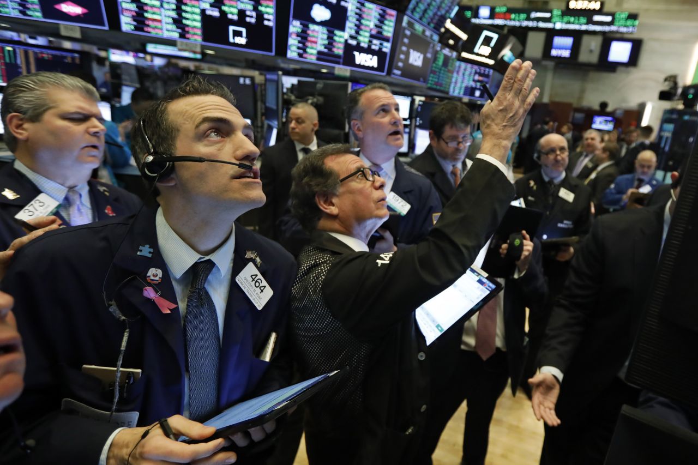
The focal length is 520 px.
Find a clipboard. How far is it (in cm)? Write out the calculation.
Pixel: (264, 408)
Edge pixels: (181, 441), (341, 372)
Size in pixels = √((341 - 181)² + (441 - 372)²) = 174 px
Actual size ≈ 29.6 cm
Distance = focal length · actual size / size in pixels = 520 · 29.6 / 174 = 88.5 cm
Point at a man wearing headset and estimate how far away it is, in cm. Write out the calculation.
Pixel: (553, 225)
Edge pixels: (528, 391), (560, 136)
Size in pixels = √((560 - 528)² + (391 - 136)²) = 257 px
Actual size ≈ 123.6 cm
Distance = focal length · actual size / size in pixels = 520 · 123.6 / 257 = 250.1 cm
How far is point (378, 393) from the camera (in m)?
1.157
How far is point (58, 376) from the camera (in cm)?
92.8
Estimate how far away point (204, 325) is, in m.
1.024
